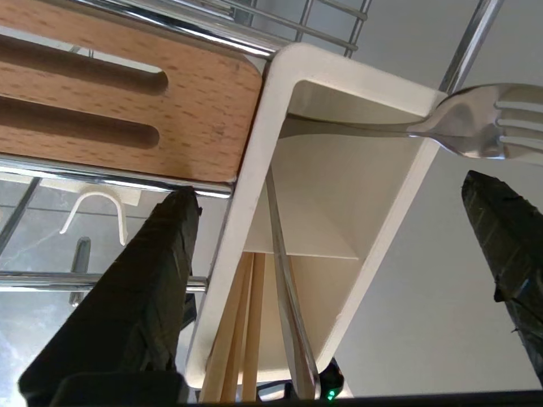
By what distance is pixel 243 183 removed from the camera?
0.140 m

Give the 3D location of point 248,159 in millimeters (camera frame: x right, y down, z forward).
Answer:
(-8, -16, 133)

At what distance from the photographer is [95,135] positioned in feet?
0.391

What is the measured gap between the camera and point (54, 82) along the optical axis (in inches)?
4.19

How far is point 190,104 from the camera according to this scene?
0.119 m

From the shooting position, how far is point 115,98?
113 mm

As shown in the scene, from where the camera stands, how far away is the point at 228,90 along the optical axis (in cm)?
12.0

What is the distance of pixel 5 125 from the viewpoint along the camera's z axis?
0.360ft

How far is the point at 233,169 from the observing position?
0.447 feet

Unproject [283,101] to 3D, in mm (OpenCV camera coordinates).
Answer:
(4, -35, 128)
